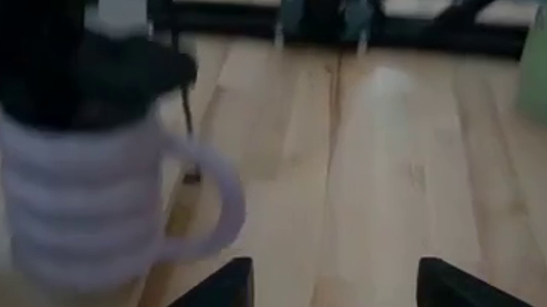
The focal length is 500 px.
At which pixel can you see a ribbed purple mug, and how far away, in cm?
[97,197], 25.0 cm

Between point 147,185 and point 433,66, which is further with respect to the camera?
point 433,66

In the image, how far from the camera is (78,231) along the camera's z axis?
10.25 inches

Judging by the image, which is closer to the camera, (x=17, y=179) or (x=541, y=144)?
(x=17, y=179)

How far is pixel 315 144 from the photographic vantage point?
51.2 cm

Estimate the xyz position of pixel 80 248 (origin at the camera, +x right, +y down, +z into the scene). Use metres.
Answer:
(-0.103, 0.051, 0.266)

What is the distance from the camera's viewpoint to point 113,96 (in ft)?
0.718

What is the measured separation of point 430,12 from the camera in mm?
728

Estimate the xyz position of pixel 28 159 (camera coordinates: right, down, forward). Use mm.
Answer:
(-118, 3, 244)

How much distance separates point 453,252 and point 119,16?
42.5cm

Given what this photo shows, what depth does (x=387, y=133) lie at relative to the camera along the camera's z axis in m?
0.526

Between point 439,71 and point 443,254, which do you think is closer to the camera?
point 443,254

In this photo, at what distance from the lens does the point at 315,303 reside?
0.365 m

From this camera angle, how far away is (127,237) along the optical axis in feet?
0.890

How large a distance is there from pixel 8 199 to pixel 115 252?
0.201ft

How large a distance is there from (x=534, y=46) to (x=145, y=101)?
45.2 centimetres

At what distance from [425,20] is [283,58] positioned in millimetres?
203

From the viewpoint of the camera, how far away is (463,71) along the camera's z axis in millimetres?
629
